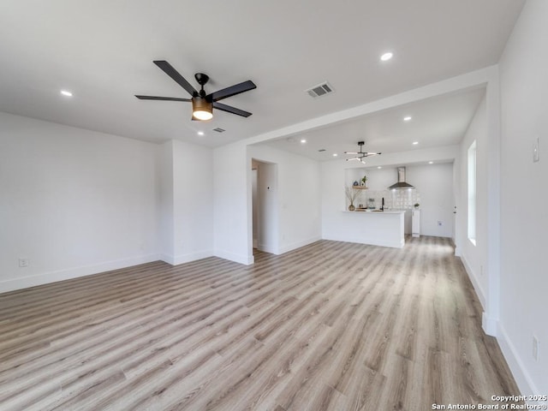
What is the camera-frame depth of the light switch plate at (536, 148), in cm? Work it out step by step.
Edges: (536, 137), (536, 162)
Real size across the line of sight ~ 15.8 cm
Size in pixels = 162 - 137 = 25 px
Focal length ~ 210 px
Depth = focal length * real size / size in pixels = 210 * 15.8 / 25 = 132.7 cm
